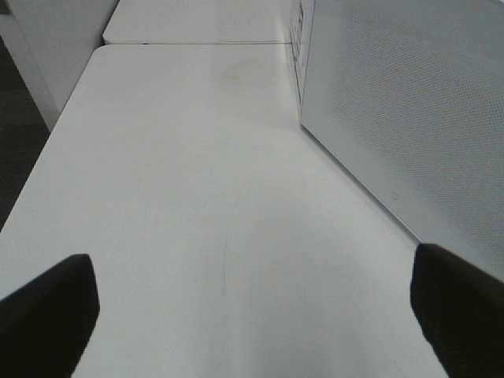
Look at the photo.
does the gripper need to shift right to line up with the microwave seen at (399, 78)
(1) Yes
(2) No

(1)

How far should the end effector advance along its axis to be level with the microwave seen at (399, 78)?
(1) 25.7 cm
(2) 47.6 cm

(1)

In the image seen by the wrist camera, must the arm shift upward or downward to aim at the microwave seen at (399, 78)?
(1) down
(2) up

(2)

